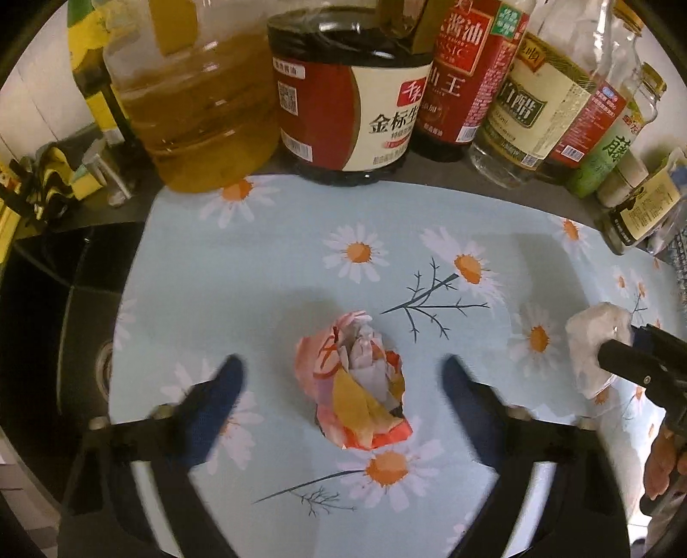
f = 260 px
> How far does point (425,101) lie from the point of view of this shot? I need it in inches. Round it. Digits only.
6
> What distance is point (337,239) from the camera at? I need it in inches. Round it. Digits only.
7
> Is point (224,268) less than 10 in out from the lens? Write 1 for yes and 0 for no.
1
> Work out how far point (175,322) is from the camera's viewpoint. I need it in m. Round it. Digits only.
0.14
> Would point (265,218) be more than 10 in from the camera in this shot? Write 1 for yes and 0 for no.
0
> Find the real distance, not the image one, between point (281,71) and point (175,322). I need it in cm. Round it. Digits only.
16
